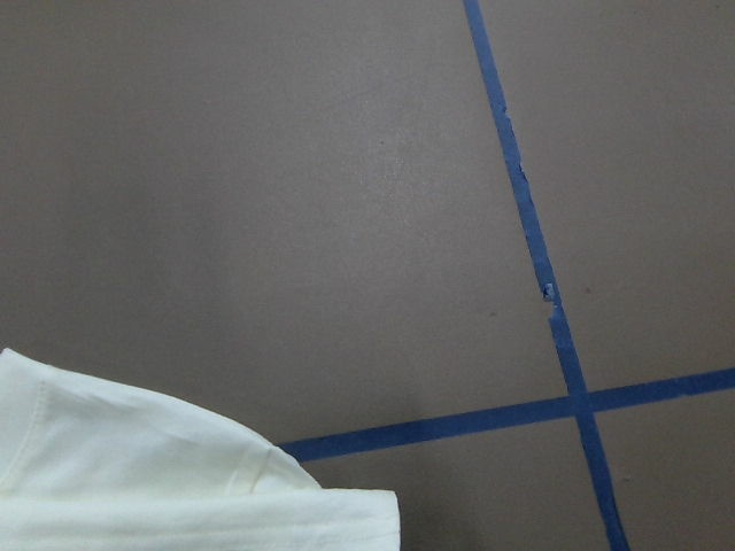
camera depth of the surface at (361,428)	25 cm.
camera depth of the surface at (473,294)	28 cm.
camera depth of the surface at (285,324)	27 cm.
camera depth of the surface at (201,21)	33 cm.
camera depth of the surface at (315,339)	27 cm.
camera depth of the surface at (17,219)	28 cm.
